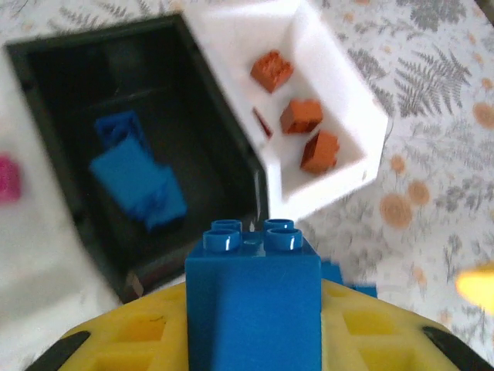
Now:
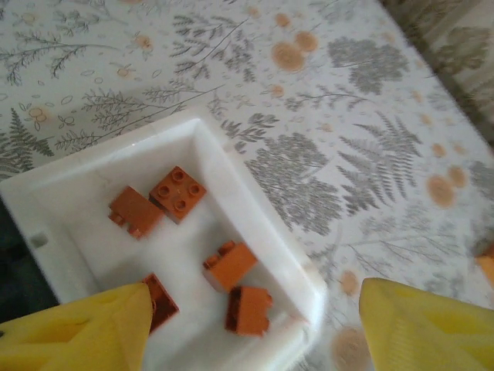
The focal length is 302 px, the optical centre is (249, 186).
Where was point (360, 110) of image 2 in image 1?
[418, 41]
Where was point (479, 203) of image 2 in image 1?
out of view
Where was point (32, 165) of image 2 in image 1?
hidden
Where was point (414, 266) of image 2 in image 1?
[455, 165]
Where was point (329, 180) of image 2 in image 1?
[387, 88]
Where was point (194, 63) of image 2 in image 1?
out of view
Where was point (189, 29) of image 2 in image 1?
out of view
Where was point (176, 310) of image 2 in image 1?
[270, 136]
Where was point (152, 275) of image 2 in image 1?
[257, 111]
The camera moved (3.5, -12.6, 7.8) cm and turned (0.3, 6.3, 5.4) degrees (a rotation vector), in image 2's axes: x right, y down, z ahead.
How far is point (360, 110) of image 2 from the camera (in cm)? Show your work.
In image 1: (418, 41)
Lens distortion: small
Without the rotation = (418, 41) rotated by (-0.3, -6.3, -5.4) degrees = (363, 37)
Parallax in y = 37 - 110 = -73 px
Pixels from centre = 37 - 186 = -149 px
Depth = (focal length · move down - pixels from centre · move ahead) / parallax = (302 · (-12.6) - (-149) · 7.8) / (-73) = (-3805.2 - (-1162.2)) / (-73) = -2643 / (-73) = 36.2 cm
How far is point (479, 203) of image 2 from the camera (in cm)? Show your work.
In image 1: out of view, so can't triangulate
Depth ≈ 36.8 cm
